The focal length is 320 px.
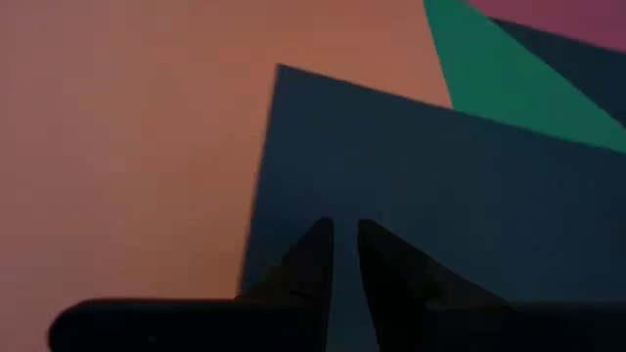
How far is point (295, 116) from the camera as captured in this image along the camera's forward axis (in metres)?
0.137

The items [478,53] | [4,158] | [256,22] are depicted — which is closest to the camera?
[4,158]

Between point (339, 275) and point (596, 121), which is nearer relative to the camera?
point (339, 275)

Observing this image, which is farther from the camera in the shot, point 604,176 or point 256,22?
point 604,176

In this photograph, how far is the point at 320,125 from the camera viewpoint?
0.141 metres

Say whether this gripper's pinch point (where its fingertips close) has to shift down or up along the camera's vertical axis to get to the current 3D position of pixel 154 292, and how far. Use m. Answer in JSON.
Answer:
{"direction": "down", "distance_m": 0.023}

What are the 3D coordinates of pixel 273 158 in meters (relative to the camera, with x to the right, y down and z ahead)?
(-0.018, -0.008, 0.133)

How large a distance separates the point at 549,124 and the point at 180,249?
196 millimetres

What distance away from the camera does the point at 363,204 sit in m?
0.140

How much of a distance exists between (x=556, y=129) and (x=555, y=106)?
0.014 metres

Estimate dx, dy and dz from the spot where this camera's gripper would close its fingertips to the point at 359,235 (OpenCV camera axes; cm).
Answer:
(0.4, -0.1, -0.8)

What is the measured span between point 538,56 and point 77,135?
0.755 feet

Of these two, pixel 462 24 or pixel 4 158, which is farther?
pixel 462 24

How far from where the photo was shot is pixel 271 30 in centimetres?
13.6

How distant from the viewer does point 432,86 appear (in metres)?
0.159

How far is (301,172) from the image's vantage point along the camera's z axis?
0.445 feet

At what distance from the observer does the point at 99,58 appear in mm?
118

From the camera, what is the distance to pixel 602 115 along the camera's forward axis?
183 mm

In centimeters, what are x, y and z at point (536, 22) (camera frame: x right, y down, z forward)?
(12.4, -8.8, 17.5)

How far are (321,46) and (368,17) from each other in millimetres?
29

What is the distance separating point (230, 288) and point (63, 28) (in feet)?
0.377

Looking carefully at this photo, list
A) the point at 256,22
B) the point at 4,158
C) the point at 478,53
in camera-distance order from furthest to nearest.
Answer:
the point at 478,53 > the point at 256,22 > the point at 4,158

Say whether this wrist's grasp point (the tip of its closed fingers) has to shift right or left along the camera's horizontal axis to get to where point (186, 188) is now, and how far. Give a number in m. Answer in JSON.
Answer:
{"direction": "left", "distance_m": 0.060}

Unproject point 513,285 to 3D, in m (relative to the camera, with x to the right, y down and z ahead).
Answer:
(0.092, 0.049, 0.146)

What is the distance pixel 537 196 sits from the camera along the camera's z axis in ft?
0.523

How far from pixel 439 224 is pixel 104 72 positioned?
0.497ft

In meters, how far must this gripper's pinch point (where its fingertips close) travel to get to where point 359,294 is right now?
0.035
